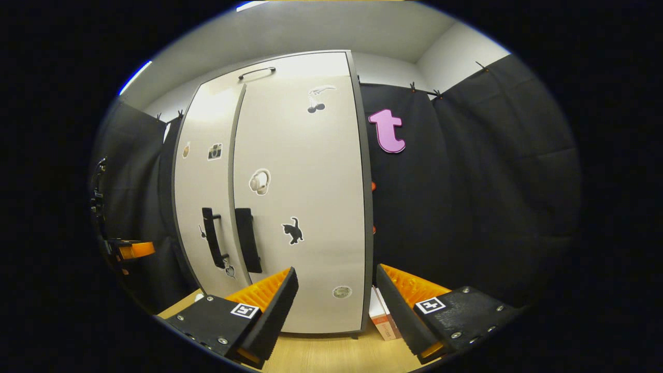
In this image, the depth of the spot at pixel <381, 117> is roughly 34.0 in.
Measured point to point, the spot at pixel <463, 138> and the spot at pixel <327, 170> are 37.9 in apart.
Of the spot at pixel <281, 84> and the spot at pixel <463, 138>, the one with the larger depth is the spot at pixel <463, 138>.
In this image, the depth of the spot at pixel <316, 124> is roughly 13.3 in.
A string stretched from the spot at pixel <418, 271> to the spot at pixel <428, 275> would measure 3.7 in.
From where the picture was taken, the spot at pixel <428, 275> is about 30.1 in away.
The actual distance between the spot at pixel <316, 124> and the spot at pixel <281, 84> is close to 7.5 in.
